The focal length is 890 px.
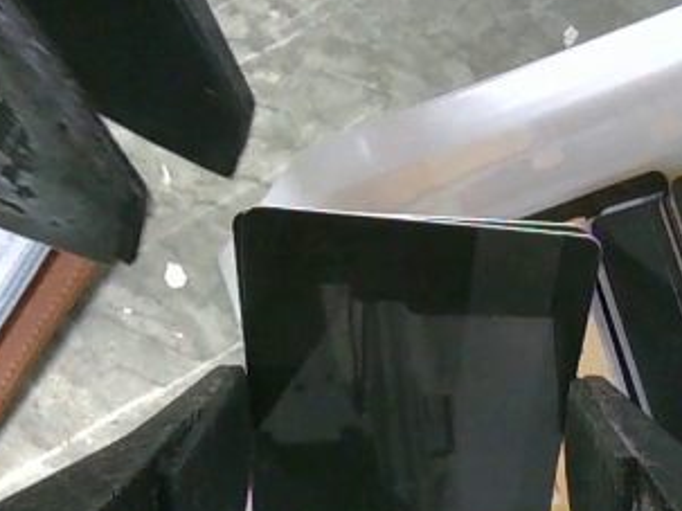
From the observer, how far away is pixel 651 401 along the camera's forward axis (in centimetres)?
20.7

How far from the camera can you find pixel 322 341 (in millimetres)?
140

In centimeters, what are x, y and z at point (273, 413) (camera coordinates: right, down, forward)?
(-1.1, 2.6, 14.5)

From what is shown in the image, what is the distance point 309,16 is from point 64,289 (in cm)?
10.6

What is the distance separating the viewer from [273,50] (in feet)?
0.87

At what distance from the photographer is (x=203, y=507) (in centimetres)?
11.6

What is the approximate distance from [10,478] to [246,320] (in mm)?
166

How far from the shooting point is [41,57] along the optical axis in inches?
4.34

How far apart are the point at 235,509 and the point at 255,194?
5.50 inches

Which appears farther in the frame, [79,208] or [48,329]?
[48,329]

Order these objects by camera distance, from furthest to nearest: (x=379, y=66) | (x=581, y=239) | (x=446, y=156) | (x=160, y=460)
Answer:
(x=379, y=66) > (x=446, y=156) > (x=581, y=239) > (x=160, y=460)

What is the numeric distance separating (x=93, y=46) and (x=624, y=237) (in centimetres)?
13.4

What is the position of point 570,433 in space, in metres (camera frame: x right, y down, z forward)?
(0.038, 0.030, 0.143)

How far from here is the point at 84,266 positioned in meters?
0.27

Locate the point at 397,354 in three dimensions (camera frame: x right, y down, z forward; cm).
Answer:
(0.9, 1.6, 13.9)

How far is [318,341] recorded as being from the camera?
140 mm

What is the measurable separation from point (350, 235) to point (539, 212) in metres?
0.11

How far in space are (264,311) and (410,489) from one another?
39 millimetres

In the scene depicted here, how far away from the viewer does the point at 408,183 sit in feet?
0.57

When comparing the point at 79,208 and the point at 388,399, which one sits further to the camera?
the point at 388,399

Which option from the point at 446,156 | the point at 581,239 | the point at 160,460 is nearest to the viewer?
the point at 160,460

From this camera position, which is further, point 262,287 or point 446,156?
point 446,156

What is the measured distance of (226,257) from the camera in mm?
258
